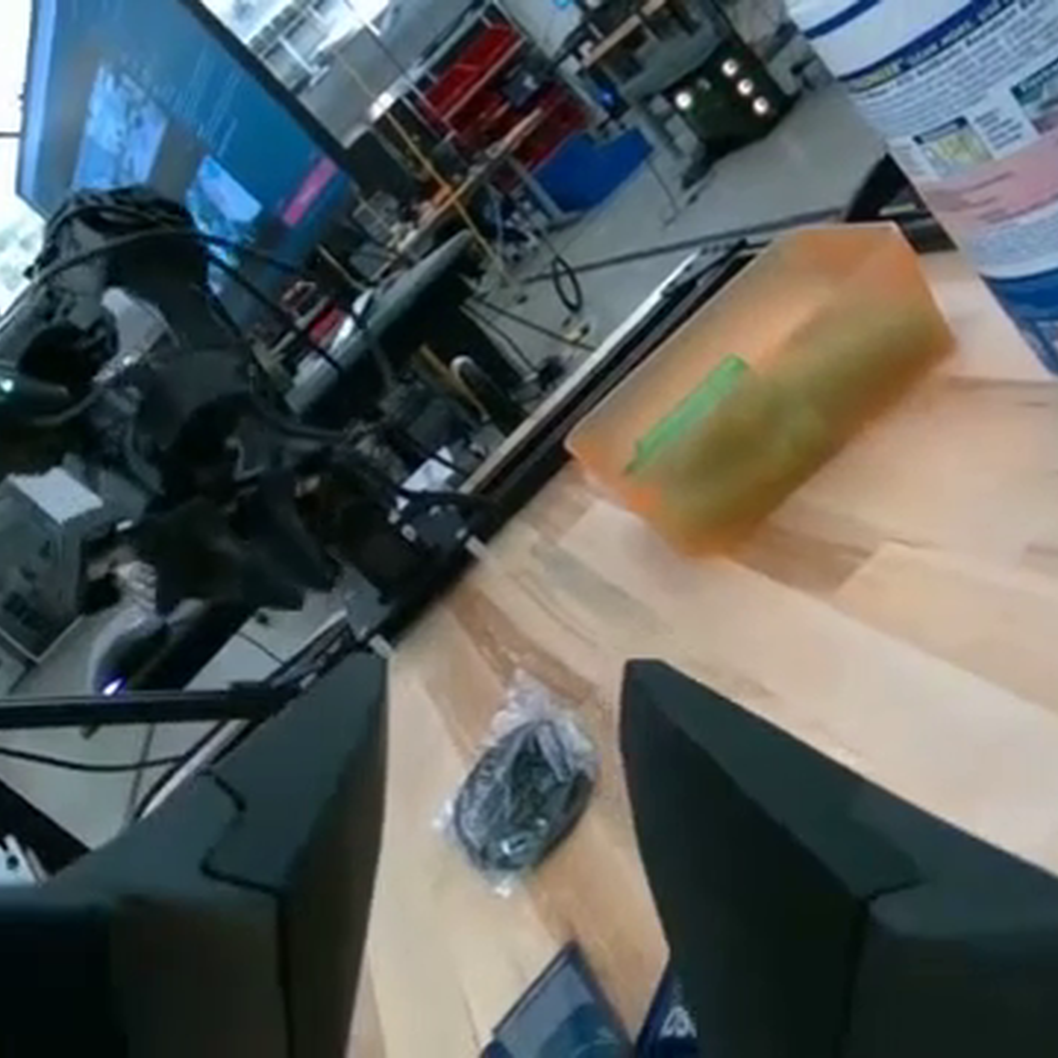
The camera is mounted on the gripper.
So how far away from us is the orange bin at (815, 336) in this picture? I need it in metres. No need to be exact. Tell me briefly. Depth: 0.46 metres.
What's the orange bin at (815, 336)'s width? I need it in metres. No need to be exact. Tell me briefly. 0.18 metres wide.
